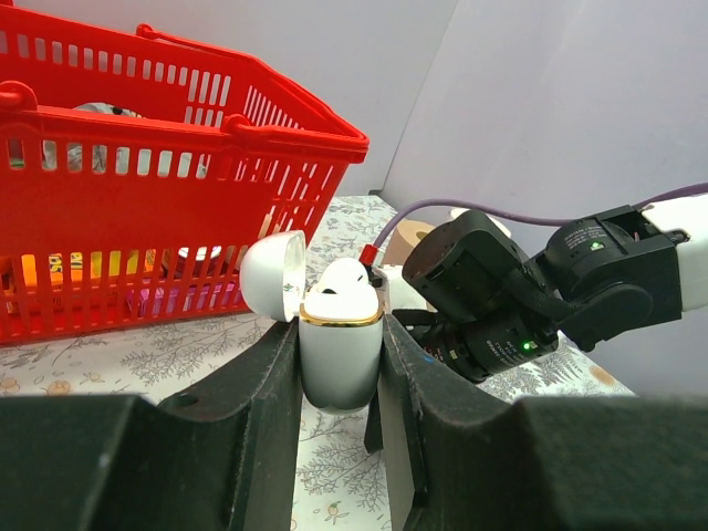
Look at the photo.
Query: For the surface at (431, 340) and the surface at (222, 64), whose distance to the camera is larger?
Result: the surface at (222, 64)
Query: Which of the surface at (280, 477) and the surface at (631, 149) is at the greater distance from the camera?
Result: the surface at (631, 149)
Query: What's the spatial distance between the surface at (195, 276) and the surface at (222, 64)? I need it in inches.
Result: 12.8 in
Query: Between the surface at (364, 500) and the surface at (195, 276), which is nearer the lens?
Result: the surface at (364, 500)
